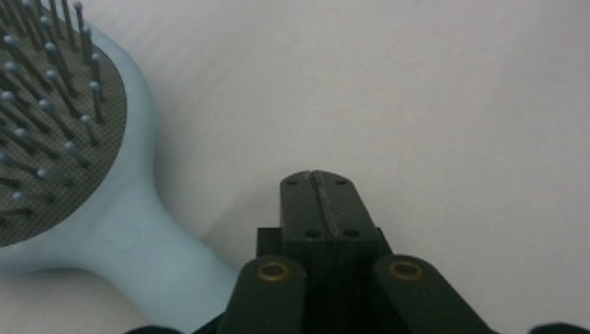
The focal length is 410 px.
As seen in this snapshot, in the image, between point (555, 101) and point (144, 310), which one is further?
point (555, 101)

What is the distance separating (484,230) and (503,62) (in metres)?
0.06

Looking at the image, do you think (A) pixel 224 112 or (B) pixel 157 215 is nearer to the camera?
(B) pixel 157 215

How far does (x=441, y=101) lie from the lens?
0.14 meters

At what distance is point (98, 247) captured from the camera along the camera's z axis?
0.315 ft

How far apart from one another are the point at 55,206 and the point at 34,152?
0.042 feet

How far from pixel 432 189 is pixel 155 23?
11.0cm

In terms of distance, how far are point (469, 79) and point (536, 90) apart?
0.02 meters

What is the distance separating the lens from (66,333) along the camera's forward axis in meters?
0.10

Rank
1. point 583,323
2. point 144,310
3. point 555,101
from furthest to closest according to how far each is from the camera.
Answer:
point 555,101 > point 583,323 > point 144,310

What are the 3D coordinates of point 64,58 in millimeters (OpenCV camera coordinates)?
(-54, -25, 92)

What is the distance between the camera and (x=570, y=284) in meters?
0.12

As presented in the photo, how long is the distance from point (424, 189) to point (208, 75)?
0.08m

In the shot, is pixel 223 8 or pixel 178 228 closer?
pixel 178 228

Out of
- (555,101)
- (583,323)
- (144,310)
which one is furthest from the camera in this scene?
(555,101)

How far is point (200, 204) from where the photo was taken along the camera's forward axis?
0.390 ft

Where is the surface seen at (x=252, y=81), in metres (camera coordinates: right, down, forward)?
(-0.014, -0.029, 0.137)

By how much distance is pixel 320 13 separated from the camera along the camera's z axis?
14.9 centimetres

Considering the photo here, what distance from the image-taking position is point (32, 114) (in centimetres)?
8.6

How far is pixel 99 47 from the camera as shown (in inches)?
3.80

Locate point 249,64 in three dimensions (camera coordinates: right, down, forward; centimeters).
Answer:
(-1.6, -3.5, 13.9)

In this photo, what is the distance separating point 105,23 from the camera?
0.14 metres

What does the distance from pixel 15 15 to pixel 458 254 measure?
129 mm
